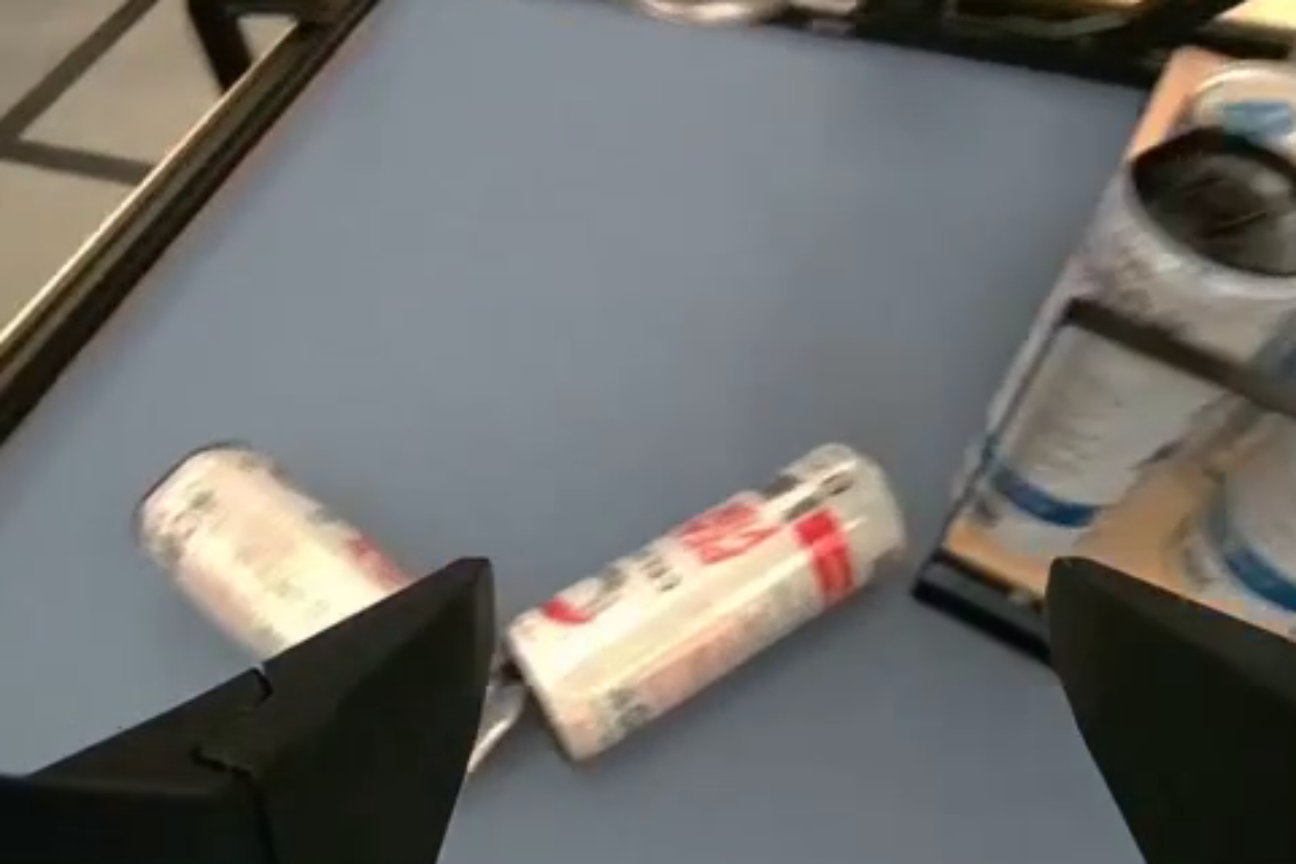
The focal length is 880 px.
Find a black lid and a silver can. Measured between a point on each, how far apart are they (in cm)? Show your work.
Black lid: pixel (1232, 198), depth ≈ 22.4 cm
Silver can: pixel (271, 562), depth ≈ 31.3 cm
Gap in the image plane ≈ 31.0 cm
Depth gap = 31.3 − 22.4 = 8.9 cm
Straight-line distance = √(gap in the image plane² + depth gap²) = √(31.0² + 8.9²) = 32.3 cm
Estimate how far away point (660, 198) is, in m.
0.518
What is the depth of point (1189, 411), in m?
0.249
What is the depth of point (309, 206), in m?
0.503
